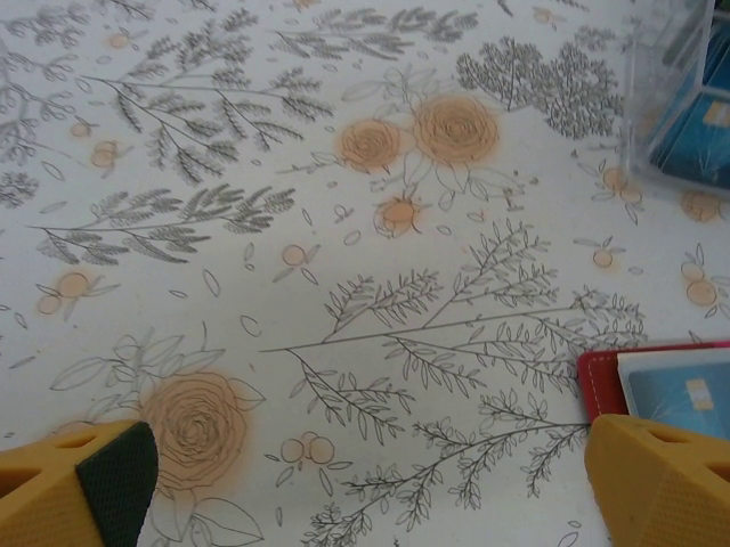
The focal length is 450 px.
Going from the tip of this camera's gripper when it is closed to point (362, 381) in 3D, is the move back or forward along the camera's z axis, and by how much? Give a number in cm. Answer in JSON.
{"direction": "forward", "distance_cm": 7.9}

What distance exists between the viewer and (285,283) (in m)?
0.18

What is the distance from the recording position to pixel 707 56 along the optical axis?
6.99 inches

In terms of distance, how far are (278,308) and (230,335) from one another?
0.02 metres

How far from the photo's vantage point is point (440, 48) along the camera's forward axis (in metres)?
0.23

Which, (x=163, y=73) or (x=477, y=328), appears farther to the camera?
(x=163, y=73)

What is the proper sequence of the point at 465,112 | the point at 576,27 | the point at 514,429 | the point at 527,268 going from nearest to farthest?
the point at 514,429
the point at 527,268
the point at 465,112
the point at 576,27

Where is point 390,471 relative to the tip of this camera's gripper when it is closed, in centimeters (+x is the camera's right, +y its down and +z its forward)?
(0.9, 3.7, 6.9)

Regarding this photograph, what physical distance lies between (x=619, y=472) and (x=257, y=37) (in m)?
0.24

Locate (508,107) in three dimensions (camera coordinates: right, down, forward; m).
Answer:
(0.073, -0.082, 0.219)

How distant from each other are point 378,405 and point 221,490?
6.3cm

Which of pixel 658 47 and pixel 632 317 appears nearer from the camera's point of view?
pixel 632 317

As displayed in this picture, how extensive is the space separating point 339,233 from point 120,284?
0.09 meters

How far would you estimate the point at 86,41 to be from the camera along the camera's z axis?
0.736 feet

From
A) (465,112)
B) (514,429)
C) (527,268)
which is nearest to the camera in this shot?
(514,429)

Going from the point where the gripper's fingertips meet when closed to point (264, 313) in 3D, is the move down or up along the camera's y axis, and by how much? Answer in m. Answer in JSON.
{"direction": "up", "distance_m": 0.019}

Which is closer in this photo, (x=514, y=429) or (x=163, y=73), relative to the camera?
(x=514, y=429)

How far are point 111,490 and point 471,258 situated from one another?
15.2 cm

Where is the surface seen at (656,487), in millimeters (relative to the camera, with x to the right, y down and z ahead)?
(48, 35, 72)

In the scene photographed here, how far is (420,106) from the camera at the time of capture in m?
0.22

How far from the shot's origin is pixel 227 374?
17.2 centimetres

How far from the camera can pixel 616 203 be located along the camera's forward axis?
0.667 feet

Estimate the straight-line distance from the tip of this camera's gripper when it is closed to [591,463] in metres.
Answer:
0.05

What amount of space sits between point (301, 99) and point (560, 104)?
0.420 feet

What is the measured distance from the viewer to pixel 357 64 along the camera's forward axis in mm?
225

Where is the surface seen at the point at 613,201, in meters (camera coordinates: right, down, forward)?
(0.115, -0.033, 0.203)

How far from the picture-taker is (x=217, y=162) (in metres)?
0.20
